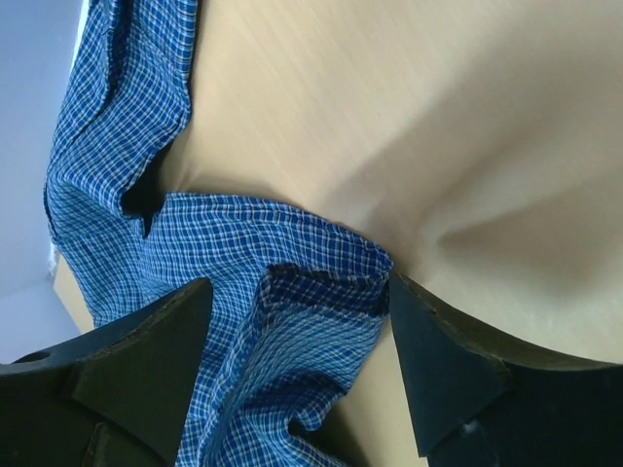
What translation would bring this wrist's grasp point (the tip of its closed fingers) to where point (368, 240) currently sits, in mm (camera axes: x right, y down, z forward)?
(31, -17, 29)

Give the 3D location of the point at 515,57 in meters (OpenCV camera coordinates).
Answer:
(0.062, -0.055, 0.117)

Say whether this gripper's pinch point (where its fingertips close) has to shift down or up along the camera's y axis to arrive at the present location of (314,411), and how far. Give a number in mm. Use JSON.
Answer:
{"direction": "down", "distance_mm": 74}

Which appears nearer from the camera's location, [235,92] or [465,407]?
[465,407]

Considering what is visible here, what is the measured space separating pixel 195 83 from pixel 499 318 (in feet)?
0.639

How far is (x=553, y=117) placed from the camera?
116mm

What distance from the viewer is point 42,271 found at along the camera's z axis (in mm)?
600

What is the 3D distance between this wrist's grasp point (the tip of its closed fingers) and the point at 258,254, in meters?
0.070

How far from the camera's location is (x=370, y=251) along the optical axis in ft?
0.568

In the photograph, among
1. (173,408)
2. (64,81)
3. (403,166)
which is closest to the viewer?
(173,408)

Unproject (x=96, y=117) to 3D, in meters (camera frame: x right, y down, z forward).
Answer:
(-0.134, -0.073, 0.235)

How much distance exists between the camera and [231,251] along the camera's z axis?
0.221m

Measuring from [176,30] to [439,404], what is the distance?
0.203 meters

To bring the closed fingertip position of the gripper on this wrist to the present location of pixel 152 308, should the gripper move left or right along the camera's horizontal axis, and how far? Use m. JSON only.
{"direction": "left", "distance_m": 0.040}

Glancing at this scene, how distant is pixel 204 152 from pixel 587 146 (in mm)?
192

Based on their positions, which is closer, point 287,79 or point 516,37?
point 516,37

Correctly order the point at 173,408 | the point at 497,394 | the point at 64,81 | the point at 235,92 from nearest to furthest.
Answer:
the point at 497,394 < the point at 173,408 < the point at 235,92 < the point at 64,81

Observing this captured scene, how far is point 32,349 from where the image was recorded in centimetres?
60.4

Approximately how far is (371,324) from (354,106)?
95 millimetres

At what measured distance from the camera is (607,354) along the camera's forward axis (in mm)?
131

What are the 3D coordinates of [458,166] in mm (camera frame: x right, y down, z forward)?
(53, -25, 140)

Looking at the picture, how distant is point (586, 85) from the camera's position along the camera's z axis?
0.109 meters

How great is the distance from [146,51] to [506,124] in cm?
19.5

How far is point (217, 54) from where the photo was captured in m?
0.197

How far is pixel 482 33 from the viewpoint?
12.0 centimetres

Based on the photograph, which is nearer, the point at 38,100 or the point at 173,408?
the point at 173,408

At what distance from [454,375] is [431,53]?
0.106 m
